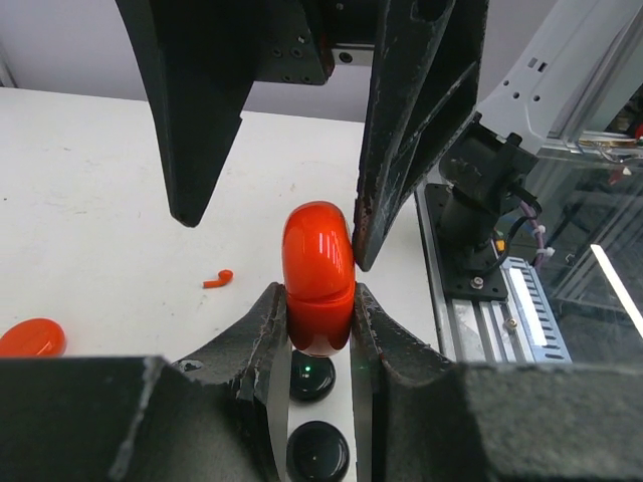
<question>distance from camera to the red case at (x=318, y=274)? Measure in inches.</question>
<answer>Roughly 4.5 in.</answer>
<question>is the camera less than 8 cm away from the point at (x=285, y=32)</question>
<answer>No.</answer>
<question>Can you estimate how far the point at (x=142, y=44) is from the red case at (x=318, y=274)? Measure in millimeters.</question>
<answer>It comes to 102 mm.</answer>
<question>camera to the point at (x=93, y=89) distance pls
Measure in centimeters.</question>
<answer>That's 70.8 cm.</answer>
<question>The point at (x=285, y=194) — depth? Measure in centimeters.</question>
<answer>I'd say 52.8 cm.</answer>
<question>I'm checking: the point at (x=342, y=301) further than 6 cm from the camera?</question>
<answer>Yes.</answer>
